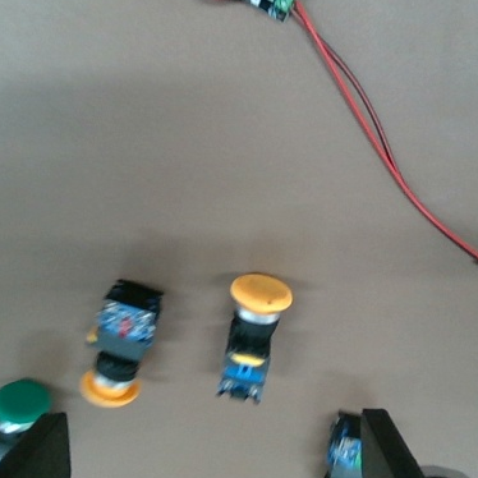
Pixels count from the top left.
Suppose the picture is mirrored left-to-right. Is the yellow-capped button at (261,293) then to the right or left of the green cap at (19,401)? Answer in JSON. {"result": "left"}
Would a rightward swipe starting at the green cap at (19,401), as seen by the camera, head toward the yellow-capped button at (261,293)? Answer in JSON. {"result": "yes"}
